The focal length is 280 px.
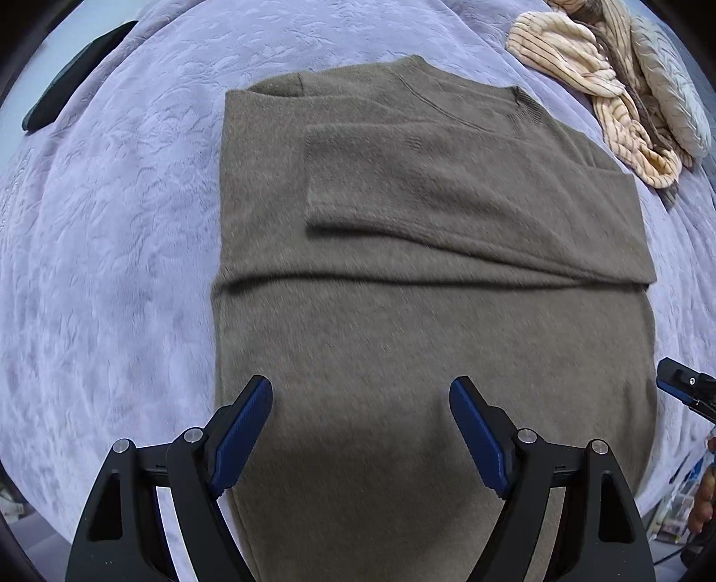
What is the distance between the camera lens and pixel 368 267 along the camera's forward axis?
0.483ft

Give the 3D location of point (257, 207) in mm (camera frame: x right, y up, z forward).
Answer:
(-61, 57, 149)

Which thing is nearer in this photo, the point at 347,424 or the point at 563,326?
the point at 347,424

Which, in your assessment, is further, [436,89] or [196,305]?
[436,89]

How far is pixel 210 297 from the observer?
144mm

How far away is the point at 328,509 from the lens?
122 mm

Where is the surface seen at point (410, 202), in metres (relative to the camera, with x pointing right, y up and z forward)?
(0.030, 0.061, 0.155)

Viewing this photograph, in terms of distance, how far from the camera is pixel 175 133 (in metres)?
0.157

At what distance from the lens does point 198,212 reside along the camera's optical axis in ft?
0.506

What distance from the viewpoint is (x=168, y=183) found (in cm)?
15.3

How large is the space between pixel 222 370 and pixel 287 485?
7.2cm

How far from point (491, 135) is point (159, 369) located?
284 millimetres

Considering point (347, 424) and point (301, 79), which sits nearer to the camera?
point (347, 424)

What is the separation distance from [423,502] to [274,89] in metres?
0.308

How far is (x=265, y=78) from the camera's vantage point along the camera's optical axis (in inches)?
6.86

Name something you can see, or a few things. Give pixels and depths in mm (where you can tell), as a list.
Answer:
- lilac blanket (112, 223)
- brown-olive sweater (425, 268): 149 mm

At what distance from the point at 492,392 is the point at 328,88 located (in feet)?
0.796

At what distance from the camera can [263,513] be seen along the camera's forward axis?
116mm
